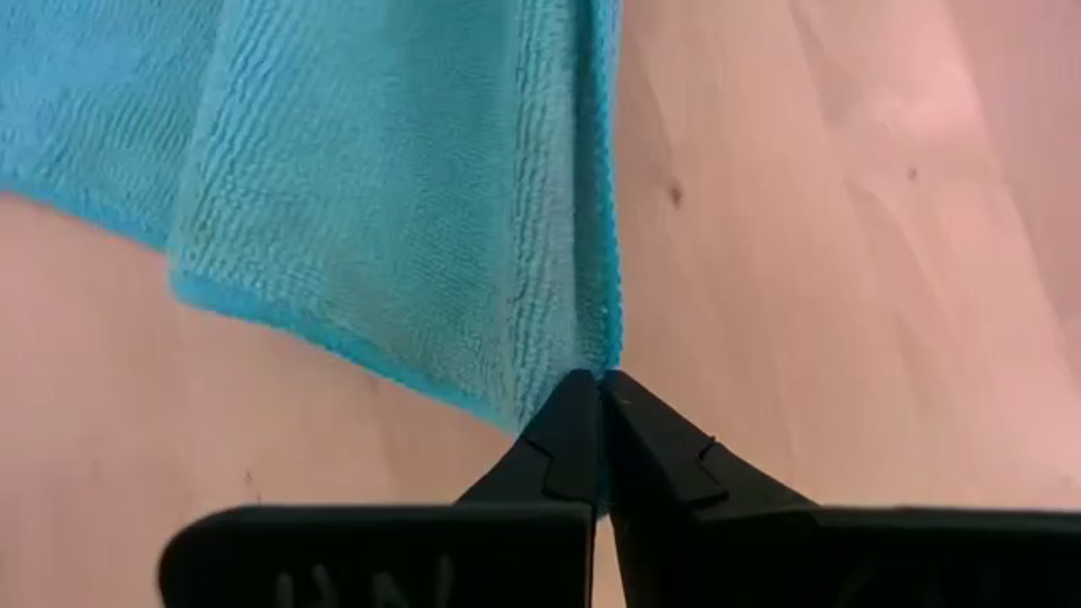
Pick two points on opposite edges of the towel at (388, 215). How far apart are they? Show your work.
Real size ~ 13.1 cm
Edges: (76, 215), (613, 215)
Size in pixels = 613 - 76 = 537 px
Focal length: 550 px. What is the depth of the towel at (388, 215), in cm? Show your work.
Depth = focal length * real size / size in pixels = 550 * 13.1 / 537 = 13.4 cm
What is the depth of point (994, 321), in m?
0.147
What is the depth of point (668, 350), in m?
0.140
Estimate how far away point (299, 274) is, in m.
0.129
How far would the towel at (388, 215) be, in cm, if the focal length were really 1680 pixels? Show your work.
Depth = focal length * real size / size in pixels = 1680 * 13.1 / 537 = 41.0 cm
